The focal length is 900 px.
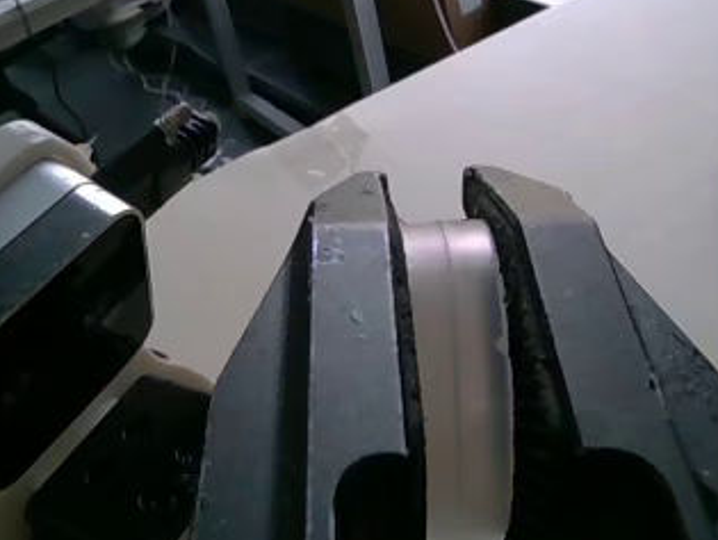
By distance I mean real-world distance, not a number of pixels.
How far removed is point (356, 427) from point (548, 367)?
16 millimetres

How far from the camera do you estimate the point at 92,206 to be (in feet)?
0.478

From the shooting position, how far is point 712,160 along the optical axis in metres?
0.501

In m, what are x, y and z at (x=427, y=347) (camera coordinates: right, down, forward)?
(0.005, 0.006, 0.078)

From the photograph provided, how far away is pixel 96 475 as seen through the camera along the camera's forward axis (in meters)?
0.172

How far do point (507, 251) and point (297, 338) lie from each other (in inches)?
0.91

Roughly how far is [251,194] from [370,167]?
0.264 feet

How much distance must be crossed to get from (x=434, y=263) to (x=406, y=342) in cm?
1.2

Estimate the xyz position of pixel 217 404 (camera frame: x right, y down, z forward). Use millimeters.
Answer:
(-11, 10, 69)

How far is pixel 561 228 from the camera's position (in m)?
0.084

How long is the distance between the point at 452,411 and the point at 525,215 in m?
0.021

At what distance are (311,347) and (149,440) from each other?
0.379 feet

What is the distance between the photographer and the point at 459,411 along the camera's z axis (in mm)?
76

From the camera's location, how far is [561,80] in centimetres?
59.9

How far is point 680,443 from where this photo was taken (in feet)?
0.217

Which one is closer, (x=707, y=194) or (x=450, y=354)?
(x=450, y=354)

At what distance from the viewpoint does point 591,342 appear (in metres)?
0.072

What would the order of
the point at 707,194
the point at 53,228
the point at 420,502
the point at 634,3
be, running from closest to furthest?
the point at 420,502 → the point at 53,228 → the point at 707,194 → the point at 634,3

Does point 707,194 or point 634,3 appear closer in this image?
point 707,194

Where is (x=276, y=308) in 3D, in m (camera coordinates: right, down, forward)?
(-0.007, 0.003, 0.076)

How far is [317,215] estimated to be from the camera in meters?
0.084

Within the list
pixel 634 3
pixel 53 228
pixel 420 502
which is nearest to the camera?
pixel 420 502
